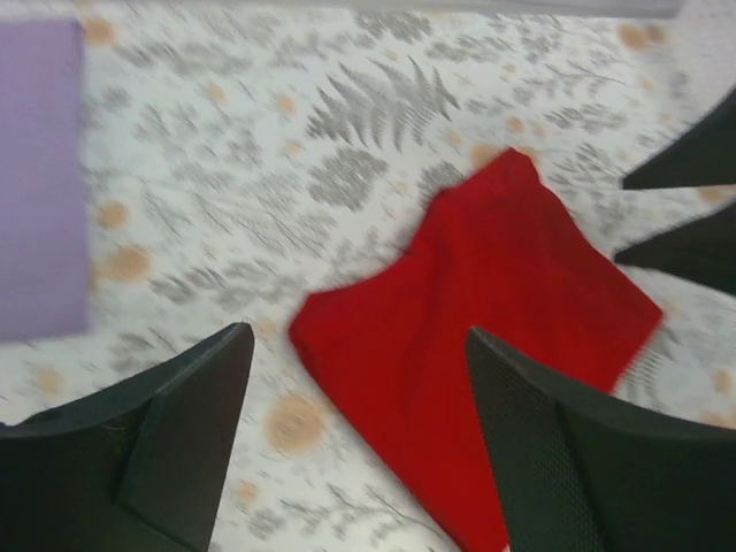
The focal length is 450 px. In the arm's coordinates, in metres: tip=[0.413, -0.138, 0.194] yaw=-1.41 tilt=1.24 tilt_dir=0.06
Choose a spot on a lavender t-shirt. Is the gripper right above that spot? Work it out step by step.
Lavender t-shirt: at (40, 173)
Spot straight below the gripper: (286, 390)
Gap right in the picture ~ -0.173 m
Gap up in the picture ~ 0.132 m
Picture right, in the arm's axes = (cos(yaw), sin(yaw)) = (cos(-1.41), sin(-1.41)) = (0.160, -0.987)
Picture up, in the arm's axes = (-sin(yaw), cos(yaw)) = (0.987, 0.160)
Move = gap right * picture right + gap up * picture up = -0.173 * (0.160, -0.987) + 0.132 * (0.987, 0.160) = (0.103, 0.192) m
Goal = tip + move = (0.413, -0.138) + (0.103, 0.192) = (0.516, 0.054) m
Length of the move = sqrt(0.103**2 + 0.192**2) = 0.218 m
Lined up (within 0.02 m)? 0.218 >= 0.02, so no
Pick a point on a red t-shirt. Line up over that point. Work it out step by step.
Red t-shirt: at (506, 276)
Spot straight below the gripper: (286, 390)
Gap right in the picture ~ 0.169 m
Gap up in the picture ~ 0.092 m
Picture right, in the arm's axes = (cos(yaw), sin(yaw)) = (cos(-1.41), sin(-1.41)) = (0.160, -0.987)
Picture up, in the arm's axes = (-sin(yaw), cos(yaw)) = (0.987, 0.160)
Move = gap right * picture right + gap up * picture up = 0.169 * (0.160, -0.987) + 0.092 * (0.987, 0.160) = (0.118, -0.152) m
Goal = tip + move = (0.413, -0.138) + (0.118, -0.152) = (0.531, -0.290) m
Length of the move = sqrt(0.118**2 + (-0.152)**2) = 0.192 m
Lined up before the move (within 0.02 m)? 0.192 >= 0.02, so no
